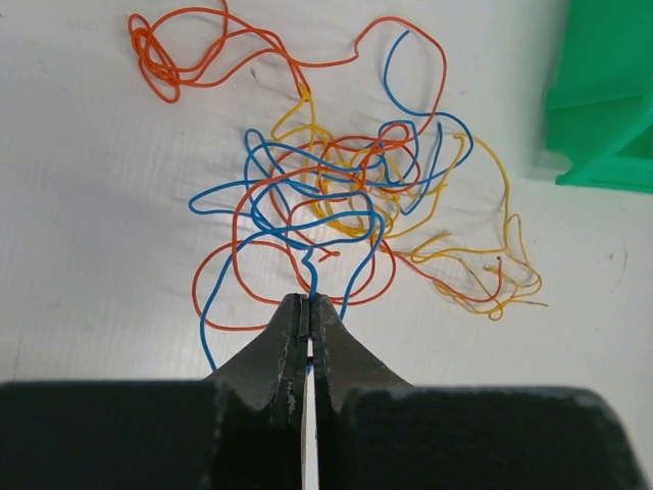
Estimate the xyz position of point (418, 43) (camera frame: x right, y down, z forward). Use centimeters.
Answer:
(5.7, -12.5, 27.6)

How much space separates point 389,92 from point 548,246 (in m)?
0.171

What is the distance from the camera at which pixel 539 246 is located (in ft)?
1.091

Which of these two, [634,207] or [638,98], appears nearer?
[638,98]

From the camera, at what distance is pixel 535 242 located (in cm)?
33.1

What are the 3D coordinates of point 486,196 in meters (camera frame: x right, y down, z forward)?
(0.110, -0.034, 0.311)

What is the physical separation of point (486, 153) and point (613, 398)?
252 mm

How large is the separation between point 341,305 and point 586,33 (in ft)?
0.776

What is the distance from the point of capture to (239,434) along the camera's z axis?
0.038 m

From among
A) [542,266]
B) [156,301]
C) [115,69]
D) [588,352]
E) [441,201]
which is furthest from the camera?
[588,352]

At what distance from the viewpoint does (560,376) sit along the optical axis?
1.181 ft

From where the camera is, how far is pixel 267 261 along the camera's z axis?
0.268m

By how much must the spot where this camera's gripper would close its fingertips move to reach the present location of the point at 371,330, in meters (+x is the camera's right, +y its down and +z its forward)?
(0.037, 0.038, 0.150)

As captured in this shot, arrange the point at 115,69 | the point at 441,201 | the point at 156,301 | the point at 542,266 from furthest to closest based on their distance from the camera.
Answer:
1. the point at 542,266
2. the point at 441,201
3. the point at 156,301
4. the point at 115,69

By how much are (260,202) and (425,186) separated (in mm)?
111

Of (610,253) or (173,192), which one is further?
(610,253)

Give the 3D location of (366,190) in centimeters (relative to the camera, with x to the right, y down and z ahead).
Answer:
(2.4, -3.5, 28.1)

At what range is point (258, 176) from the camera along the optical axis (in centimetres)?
25.7

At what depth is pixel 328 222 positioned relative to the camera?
0.276 meters

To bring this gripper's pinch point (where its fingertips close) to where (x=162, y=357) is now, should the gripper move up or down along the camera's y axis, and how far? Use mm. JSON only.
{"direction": "down", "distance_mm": 47}

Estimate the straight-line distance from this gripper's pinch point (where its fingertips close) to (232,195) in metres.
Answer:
0.125

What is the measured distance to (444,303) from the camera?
31.4cm

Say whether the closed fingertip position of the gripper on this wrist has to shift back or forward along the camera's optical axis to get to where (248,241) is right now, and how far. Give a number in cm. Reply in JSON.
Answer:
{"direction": "forward", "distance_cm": 11.3}

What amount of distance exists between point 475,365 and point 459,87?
199mm

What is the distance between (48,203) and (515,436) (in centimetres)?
25.2

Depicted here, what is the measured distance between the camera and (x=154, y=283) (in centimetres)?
24.7
